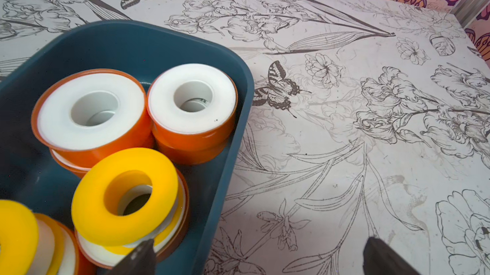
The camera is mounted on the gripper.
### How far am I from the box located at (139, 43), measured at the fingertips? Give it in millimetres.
Approximately 211 millimetres

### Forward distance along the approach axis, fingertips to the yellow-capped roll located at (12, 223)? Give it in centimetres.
Approximately 2.4 centimetres

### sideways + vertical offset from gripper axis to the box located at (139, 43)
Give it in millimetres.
119 millimetres to the left and 57 millimetres up

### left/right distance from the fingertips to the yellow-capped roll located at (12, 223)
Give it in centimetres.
13.7 centimetres to the left

